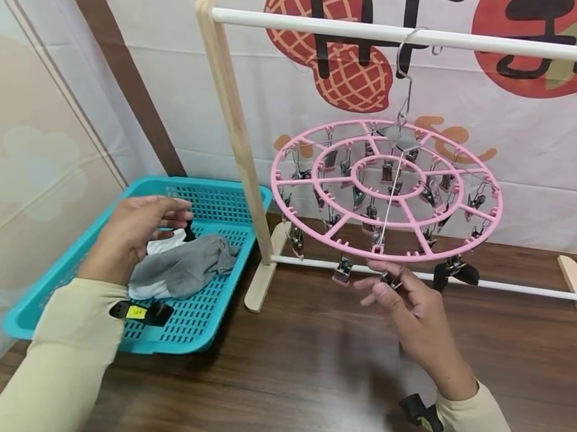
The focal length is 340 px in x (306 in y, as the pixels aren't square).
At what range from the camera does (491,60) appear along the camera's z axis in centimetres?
41.6

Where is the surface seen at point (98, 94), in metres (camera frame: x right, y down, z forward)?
(-0.304, -0.222, 0.628)

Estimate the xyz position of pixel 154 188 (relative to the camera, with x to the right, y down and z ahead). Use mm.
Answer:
(-252, -60, 718)

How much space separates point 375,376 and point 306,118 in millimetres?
461

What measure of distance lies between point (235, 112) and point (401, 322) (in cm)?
31.3

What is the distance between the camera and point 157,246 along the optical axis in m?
0.659

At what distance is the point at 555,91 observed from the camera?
0.414 m

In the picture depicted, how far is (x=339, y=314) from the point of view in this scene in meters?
0.566

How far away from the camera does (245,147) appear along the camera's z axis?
44.0cm

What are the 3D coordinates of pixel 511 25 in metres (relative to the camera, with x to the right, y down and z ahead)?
(0.279, -0.270, 0.378)

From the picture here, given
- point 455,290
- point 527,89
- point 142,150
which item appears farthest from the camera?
point 142,150

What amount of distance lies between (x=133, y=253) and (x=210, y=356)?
22.6cm

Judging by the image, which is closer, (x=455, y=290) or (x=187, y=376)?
(x=187, y=376)

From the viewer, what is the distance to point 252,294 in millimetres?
604

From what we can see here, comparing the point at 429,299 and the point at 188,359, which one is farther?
the point at 188,359

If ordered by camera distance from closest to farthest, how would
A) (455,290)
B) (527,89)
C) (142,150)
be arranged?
(527,89) < (455,290) < (142,150)

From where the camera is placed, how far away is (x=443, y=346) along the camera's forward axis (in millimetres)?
303

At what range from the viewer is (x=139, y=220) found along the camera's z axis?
0.421 metres

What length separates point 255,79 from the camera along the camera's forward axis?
52.4 centimetres

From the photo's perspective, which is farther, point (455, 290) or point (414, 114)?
point (455, 290)

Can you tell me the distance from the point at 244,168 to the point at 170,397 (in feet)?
1.195

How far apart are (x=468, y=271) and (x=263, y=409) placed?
344mm

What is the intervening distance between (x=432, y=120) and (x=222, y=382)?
541mm
